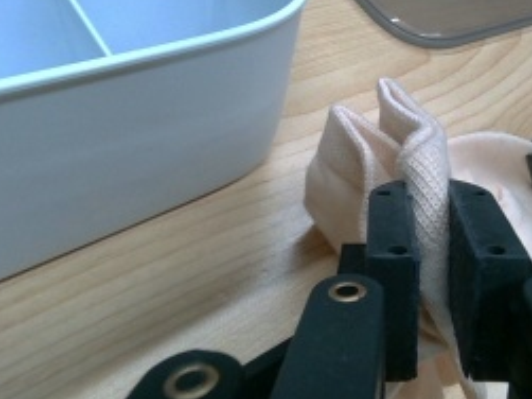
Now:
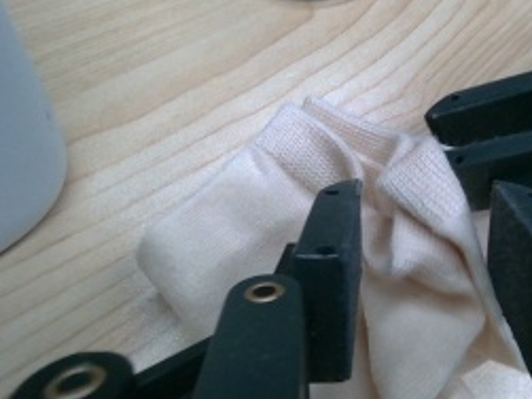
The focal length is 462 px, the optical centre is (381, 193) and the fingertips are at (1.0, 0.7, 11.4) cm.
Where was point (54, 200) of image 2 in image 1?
[265, 154]
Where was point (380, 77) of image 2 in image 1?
[477, 110]
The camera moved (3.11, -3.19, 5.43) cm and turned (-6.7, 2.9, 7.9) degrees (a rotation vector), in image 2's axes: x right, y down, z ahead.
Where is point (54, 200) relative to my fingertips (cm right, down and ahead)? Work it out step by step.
Match in image 1: (265, 154)
Lens distortion: small
Without the rotation = (265, 154) rotated by (6.7, -2.9, -7.9) degrees = (230, 117)
Parallax in x = 230 - 54 = 176 px
Pixels from centre = 230 - 381 = -151 px
Depth = (focal length * move right - pixels from centre * move ahead) / parallax = (462 * 3.11 - (-151) * 5.43) / 176 = (1436.82 - (-819.93)) / 176 = 2256.75 / 176 = 12.8 cm
Right of the camera = (x - centre x) * depth / focal length = (54 - 381) * 12.8 / 462 = -9.1 cm
Down from the camera = (y - centre y) * depth / focal length = (200 - 193) * 12.8 / 462 = 0.2 cm
From the fingertips = (right, down, depth) - fingertips = (-9.1, 0.2, 12.8) - (1.0, 0.7, 11.4) = (-10.1, -0.5, 1.4) cm
Between the fingers? no
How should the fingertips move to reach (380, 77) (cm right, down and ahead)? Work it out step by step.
Match in image 1: (477, 110)
Lens distortion: small
Without the rotation = (477, 110) rotated by (6.7, -2.9, -7.9) degrees = (439, 43)
Parallax in x = 439 - 380 = 59 px
Pixels from centre = 439 - 381 = 58 px
Depth = (focal length * move right - pixels from centre * move ahead) / parallax = (462 * 3.11 - 58 * 5.43) / 59 = (1436.82 - 314.94) / 59 = 1121.88 / 59 = 19.0 cm
Right of the camera = (x - centre x) * depth / focal length = (380 - 381) * 19.0 / 462 = 0.0 cm
Down from the camera = (y - centre y) * depth / focal length = (77 - 193) * 19.0 / 462 = -4.8 cm
From the fingertips = (right, down, depth) - fingertips = (0.0, -4.8, 19.0) - (1.0, 0.7, 11.4) = (-1.0, -5.5, 7.6) cm
Between the fingers? no
